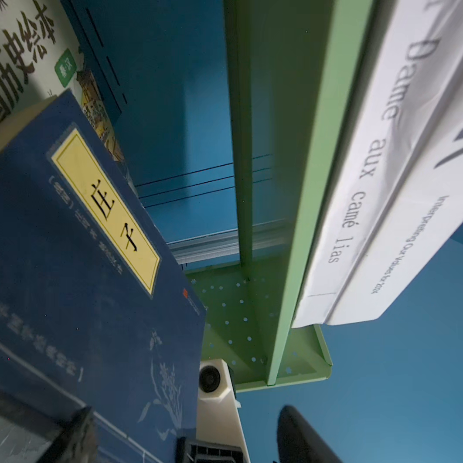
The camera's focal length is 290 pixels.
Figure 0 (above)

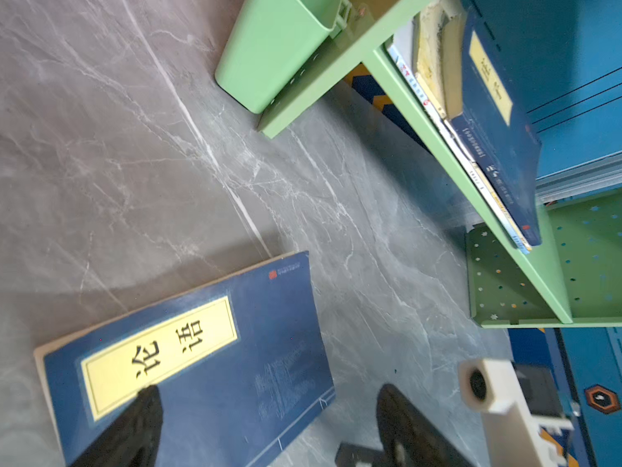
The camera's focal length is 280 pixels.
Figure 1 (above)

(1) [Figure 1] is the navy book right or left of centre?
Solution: right
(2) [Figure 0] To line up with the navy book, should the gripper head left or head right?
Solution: left
